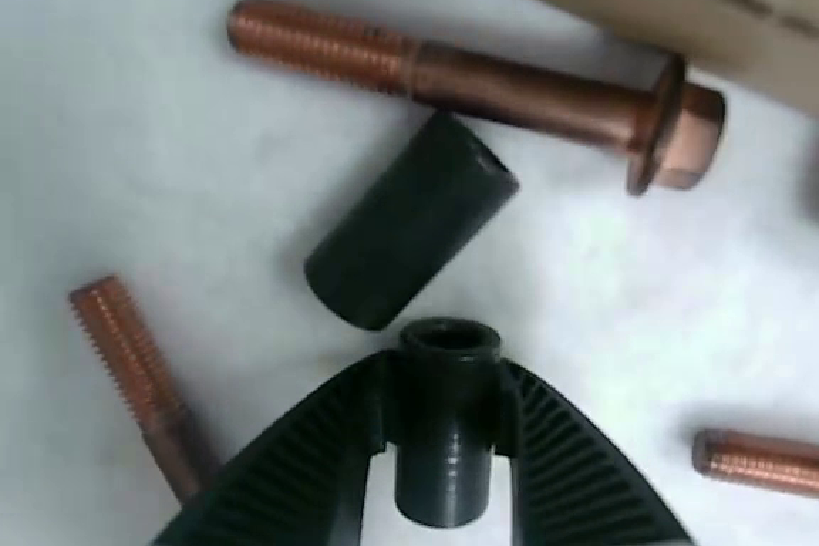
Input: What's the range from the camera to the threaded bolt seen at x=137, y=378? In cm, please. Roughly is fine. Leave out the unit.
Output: 11
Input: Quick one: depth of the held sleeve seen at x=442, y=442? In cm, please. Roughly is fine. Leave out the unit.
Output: 12
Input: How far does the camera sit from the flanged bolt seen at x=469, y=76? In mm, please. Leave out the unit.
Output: 93
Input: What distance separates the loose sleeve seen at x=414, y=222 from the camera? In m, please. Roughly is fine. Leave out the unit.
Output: 0.10
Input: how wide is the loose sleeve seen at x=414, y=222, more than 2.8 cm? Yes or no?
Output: no
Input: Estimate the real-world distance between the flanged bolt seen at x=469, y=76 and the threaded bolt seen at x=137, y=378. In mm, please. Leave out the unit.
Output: 79
